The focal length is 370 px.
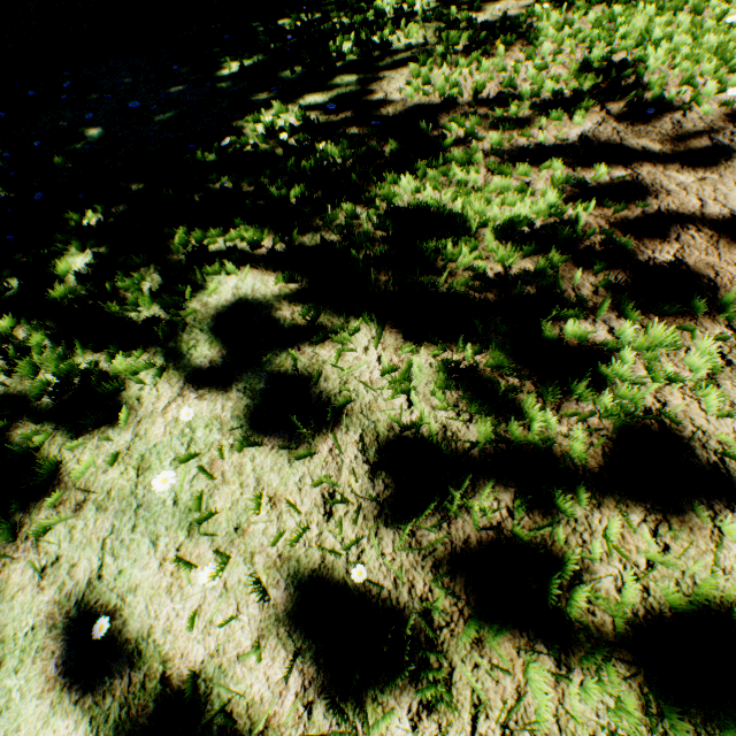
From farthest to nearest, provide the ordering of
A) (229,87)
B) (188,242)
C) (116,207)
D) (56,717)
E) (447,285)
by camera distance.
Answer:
1. (229,87)
2. (116,207)
3. (188,242)
4. (447,285)
5. (56,717)

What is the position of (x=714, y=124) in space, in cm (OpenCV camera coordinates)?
(234, -164, 249)

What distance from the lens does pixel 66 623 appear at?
132 centimetres

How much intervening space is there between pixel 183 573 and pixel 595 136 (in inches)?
140

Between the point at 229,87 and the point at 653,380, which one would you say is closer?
the point at 653,380

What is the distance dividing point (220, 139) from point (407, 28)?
2416 mm

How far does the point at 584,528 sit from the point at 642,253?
5.07 ft

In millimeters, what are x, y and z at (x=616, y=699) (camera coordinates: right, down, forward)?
(737, 983, 1090)

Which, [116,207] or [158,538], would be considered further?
[116,207]

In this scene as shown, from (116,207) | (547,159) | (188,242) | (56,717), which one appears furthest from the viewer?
(116,207)

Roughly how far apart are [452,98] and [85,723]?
161 inches

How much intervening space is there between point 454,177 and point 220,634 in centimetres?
275

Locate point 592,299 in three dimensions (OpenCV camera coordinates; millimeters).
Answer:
(1132, -344, 1853)

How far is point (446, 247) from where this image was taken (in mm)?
2104

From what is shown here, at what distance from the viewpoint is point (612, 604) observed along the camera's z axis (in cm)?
118

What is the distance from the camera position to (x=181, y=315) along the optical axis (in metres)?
2.02

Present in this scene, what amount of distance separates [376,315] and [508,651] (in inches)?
56.6

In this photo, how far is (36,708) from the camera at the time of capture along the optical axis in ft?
3.96

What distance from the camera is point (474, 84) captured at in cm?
313

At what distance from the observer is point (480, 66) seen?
3.21 meters

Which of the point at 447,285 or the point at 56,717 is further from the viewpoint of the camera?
the point at 447,285

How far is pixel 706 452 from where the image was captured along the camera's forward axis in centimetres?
142

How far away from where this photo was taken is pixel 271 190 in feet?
8.04
